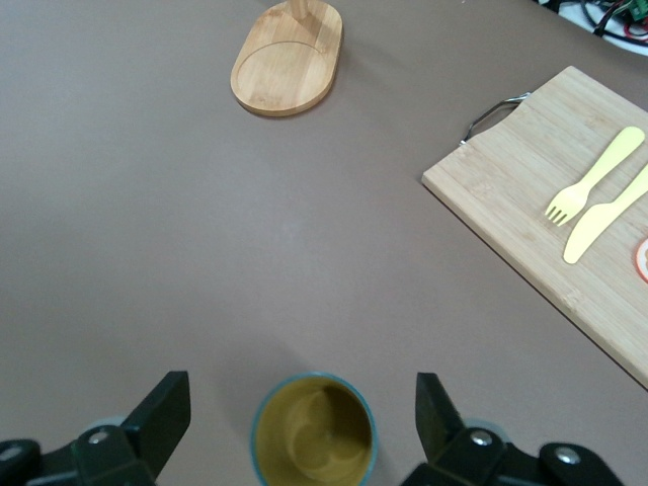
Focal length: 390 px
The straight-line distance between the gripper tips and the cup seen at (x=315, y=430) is 18.9 cm.
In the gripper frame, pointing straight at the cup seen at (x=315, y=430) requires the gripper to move down.
